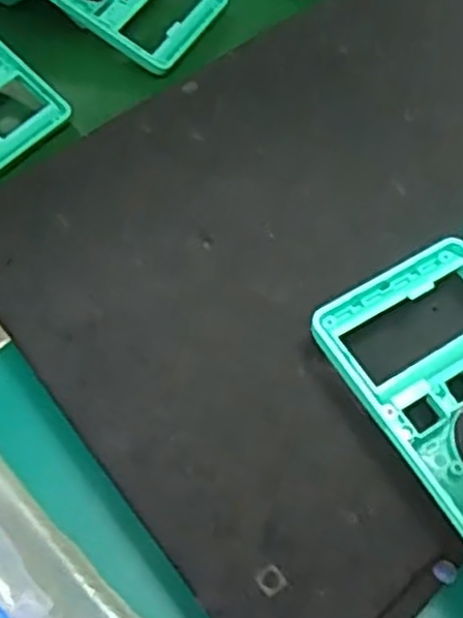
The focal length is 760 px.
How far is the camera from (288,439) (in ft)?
0.99

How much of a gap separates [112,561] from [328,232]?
0.551 ft

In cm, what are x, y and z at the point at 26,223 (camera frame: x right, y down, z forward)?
(-9.4, -3.9, 34.7)

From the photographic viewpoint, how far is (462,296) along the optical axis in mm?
325

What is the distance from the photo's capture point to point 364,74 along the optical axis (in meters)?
0.39

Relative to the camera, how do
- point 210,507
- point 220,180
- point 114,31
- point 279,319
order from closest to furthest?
point 210,507 → point 279,319 → point 220,180 → point 114,31

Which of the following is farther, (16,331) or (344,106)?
(344,106)

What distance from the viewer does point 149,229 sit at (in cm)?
34.6

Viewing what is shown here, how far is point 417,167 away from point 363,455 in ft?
0.49

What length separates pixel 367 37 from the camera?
40.5 centimetres

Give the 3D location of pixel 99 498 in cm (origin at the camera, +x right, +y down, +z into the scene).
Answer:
(-5.4, 7.8, 32.3)

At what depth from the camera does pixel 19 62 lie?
419 millimetres

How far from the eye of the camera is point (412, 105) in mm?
384

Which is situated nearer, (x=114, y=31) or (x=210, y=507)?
(x=210, y=507)

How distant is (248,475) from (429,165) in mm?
180

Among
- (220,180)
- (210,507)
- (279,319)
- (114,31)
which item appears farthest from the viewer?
(114,31)

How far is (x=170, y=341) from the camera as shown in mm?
319

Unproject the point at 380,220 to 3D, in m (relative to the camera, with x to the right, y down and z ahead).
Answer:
(0.071, -0.042, 0.355)

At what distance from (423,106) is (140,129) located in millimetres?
148

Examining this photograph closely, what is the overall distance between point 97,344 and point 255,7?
0.879 feet

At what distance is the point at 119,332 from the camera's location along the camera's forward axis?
1.056ft

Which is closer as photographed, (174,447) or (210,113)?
(174,447)

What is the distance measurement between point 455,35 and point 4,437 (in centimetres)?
31.1
